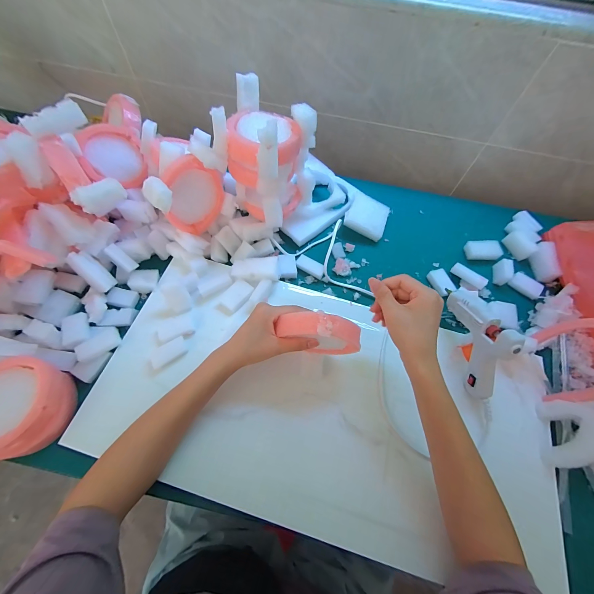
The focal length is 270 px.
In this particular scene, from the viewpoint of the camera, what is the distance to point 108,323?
0.39 m

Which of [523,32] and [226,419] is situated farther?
[523,32]

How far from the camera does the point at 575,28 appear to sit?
405mm

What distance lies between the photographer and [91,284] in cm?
40.0

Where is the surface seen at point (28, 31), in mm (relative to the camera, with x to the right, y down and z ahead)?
(-564, -559, 568)

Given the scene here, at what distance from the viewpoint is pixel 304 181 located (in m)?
0.44

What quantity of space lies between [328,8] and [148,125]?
354mm

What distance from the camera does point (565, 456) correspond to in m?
0.33

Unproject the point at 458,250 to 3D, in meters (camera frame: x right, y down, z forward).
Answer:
(0.300, -0.087, 0.502)

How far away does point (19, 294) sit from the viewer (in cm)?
38.0

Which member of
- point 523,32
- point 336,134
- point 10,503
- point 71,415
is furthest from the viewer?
point 10,503

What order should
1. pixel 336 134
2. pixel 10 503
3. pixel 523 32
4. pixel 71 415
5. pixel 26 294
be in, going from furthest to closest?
pixel 10 503, pixel 336 134, pixel 523 32, pixel 26 294, pixel 71 415

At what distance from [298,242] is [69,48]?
2.153ft

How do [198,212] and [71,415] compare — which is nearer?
[71,415]

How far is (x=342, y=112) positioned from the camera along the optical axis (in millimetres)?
584

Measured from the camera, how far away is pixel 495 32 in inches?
17.01

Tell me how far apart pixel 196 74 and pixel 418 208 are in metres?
0.54

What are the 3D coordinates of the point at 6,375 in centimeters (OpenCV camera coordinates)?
(-34.0, 9.2, 31.7)

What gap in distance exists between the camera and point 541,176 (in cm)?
60.6

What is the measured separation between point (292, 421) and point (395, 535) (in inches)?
6.38

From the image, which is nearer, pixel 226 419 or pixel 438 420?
pixel 438 420

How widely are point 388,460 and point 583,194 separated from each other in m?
0.75

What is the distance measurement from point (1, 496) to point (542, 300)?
161.0 cm
